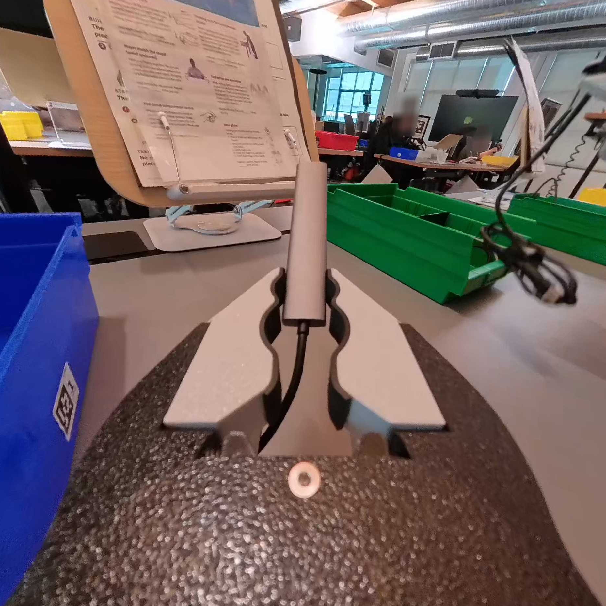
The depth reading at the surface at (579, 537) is 15.9 cm.
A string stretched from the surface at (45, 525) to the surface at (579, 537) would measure 29.1 cm.
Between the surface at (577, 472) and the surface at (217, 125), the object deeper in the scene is the surface at (217, 125).
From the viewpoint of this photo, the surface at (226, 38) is 36.7 cm away.
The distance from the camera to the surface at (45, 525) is 12.4 cm.
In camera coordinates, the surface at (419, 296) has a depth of 38.2 cm.
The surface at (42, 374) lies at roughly 13.4 cm from the camera.
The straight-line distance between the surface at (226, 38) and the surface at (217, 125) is 12.7 cm.
